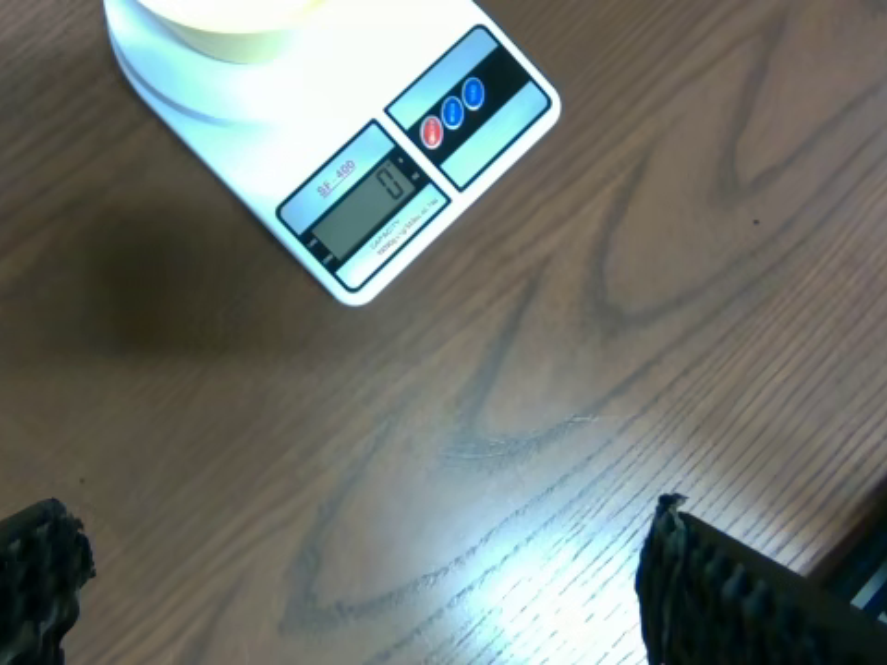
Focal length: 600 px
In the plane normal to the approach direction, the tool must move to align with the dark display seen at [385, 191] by 0.8 cm right and 0.6 cm up.
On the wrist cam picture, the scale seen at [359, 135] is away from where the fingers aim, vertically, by 3.0 cm up.
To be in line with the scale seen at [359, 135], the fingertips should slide 0.4 cm left.
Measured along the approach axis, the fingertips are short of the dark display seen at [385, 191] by 21.9 cm.
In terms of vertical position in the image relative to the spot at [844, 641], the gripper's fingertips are further up.
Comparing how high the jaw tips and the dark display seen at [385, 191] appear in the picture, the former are lower.
